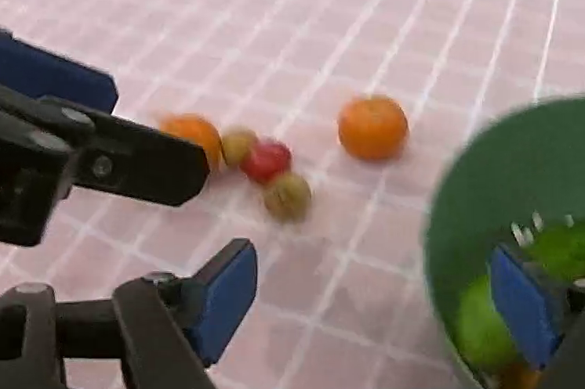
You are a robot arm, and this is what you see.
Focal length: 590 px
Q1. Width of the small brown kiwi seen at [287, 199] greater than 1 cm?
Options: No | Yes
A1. Yes

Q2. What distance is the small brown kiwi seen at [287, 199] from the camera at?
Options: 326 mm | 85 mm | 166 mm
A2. 326 mm

